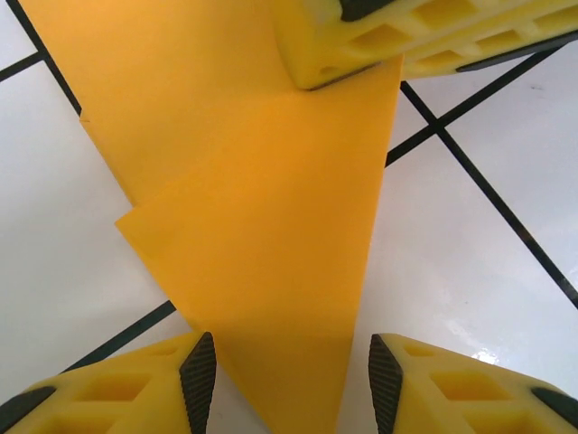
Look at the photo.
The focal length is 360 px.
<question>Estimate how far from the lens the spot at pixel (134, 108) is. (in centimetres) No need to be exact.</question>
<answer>12 centimetres</answer>
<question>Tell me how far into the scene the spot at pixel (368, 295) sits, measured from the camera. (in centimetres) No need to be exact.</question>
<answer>11 centimetres</answer>
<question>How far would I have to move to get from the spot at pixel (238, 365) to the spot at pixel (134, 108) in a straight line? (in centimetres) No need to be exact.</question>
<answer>9 centimetres</answer>
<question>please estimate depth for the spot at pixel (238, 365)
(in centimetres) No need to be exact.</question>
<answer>11 centimetres</answer>
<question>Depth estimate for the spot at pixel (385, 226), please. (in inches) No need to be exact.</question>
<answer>5 inches</answer>
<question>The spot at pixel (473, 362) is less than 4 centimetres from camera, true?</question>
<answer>Nope</answer>
